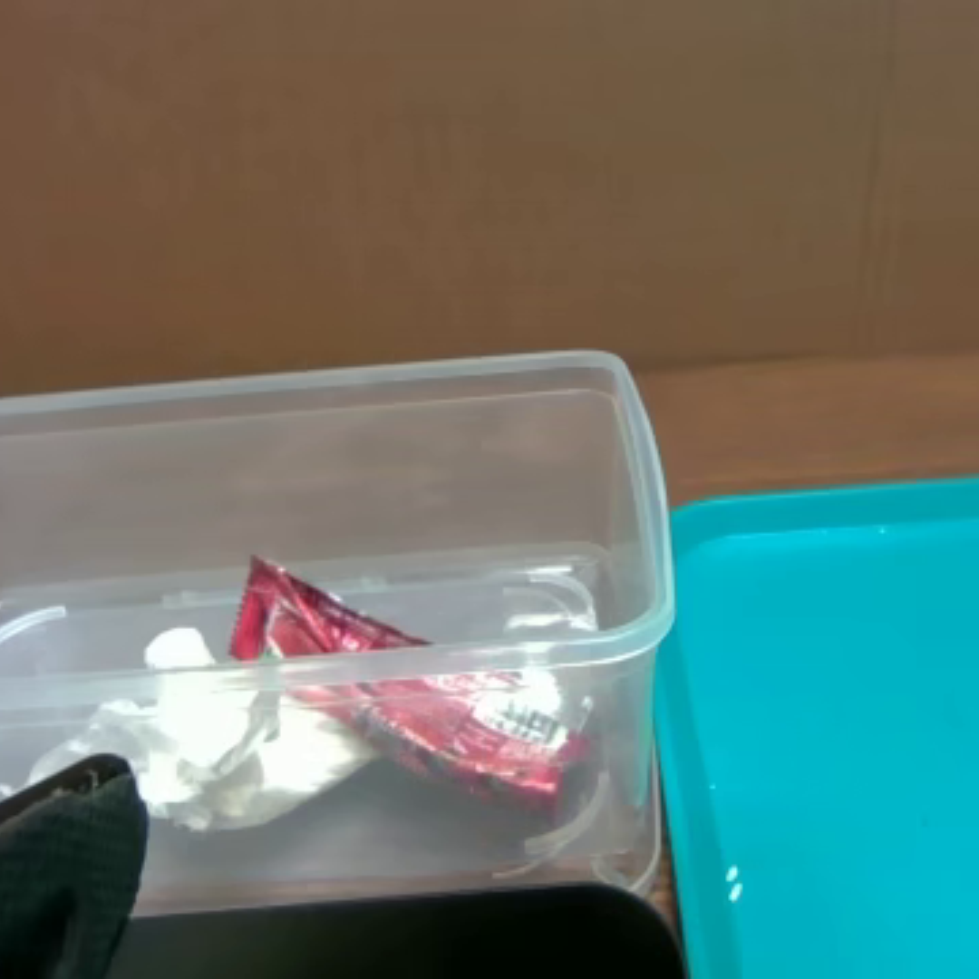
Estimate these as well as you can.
Input: Looking at the image, how far left or right of the fingertips is the red wrapper at pixel [474, 730]?
Output: Left: 2.7 cm.
Input: how far forward must the claw go to be level with the red wrapper at pixel [474, 730]
Output: Around 12.0 cm.
